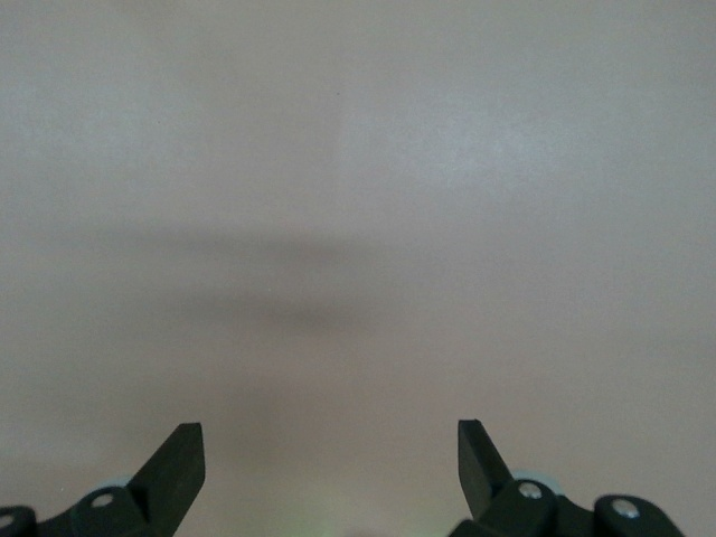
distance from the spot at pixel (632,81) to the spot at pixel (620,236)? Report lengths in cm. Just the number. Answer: 18.7
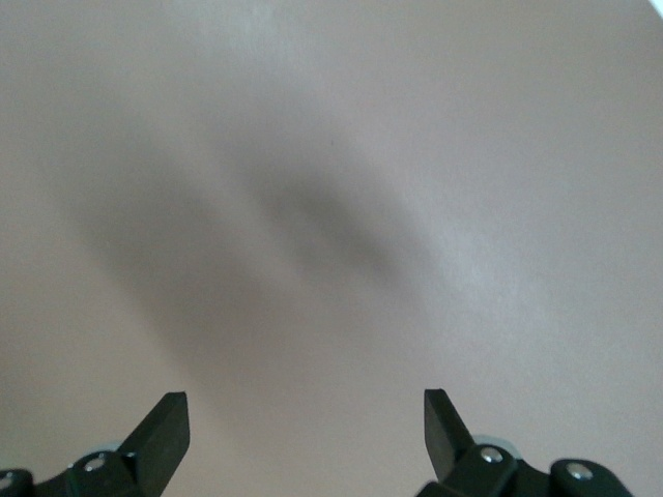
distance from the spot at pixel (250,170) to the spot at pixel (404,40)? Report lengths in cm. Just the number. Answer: 19.3
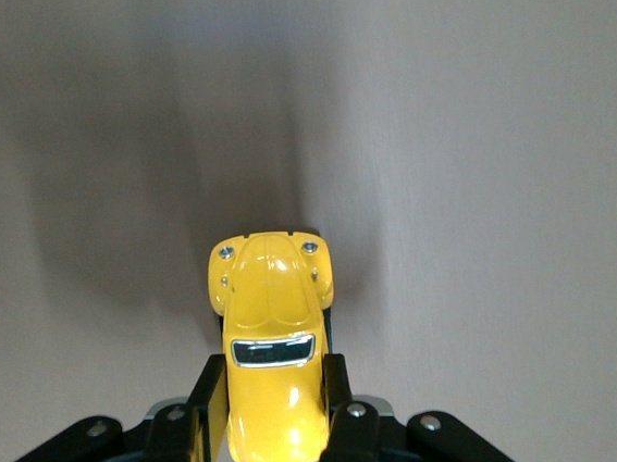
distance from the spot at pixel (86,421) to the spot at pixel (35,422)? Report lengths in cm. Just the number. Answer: 9.3
